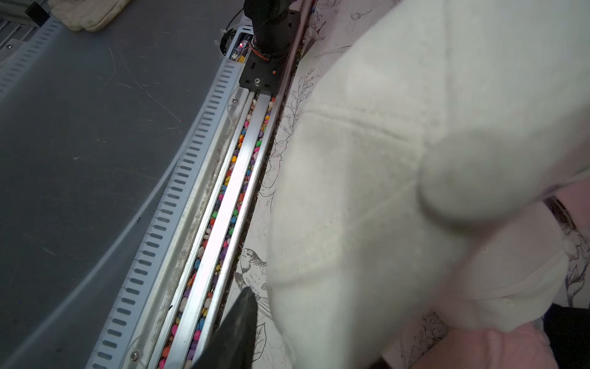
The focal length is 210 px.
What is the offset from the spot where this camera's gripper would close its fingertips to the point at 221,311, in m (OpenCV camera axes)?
(-0.088, 0.107, 0.172)

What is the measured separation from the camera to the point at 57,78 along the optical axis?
14.85 inches

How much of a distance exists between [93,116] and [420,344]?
581 mm

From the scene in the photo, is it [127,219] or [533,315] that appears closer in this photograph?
[533,315]

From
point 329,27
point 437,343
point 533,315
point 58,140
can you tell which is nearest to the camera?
point 533,315

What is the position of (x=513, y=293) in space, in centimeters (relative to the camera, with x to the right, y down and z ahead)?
(20.7, 9.7, 19.2)

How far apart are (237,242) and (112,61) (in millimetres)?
403

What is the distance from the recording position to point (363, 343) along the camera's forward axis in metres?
0.061

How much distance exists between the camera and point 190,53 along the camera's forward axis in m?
0.399

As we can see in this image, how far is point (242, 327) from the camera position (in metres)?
0.072

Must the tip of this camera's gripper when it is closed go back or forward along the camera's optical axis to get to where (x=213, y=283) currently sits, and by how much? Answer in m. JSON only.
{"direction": "forward", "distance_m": 0.185}

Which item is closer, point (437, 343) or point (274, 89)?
point (437, 343)

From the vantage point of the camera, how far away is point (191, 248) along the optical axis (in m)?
0.289

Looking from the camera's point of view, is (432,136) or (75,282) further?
(75,282)

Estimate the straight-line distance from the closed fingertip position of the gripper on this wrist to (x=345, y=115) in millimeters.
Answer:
78

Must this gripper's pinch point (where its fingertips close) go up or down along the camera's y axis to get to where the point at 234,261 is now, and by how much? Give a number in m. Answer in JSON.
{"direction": "down", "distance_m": 0.054}

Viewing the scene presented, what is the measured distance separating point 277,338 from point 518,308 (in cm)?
24.6

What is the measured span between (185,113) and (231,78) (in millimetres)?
101

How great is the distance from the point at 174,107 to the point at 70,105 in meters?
0.181

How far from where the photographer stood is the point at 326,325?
0.061 meters

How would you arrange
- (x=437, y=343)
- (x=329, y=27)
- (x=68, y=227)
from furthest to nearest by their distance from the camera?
(x=329, y=27)
(x=68, y=227)
(x=437, y=343)

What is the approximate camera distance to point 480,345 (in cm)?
21.8

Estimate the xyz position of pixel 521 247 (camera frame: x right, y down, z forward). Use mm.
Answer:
(216, 57, 193)

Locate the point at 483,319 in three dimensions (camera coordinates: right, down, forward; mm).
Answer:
(195, 130, 208)

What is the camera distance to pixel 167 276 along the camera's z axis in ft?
0.902

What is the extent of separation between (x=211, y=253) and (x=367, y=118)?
283 millimetres

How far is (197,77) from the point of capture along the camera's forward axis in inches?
15.01
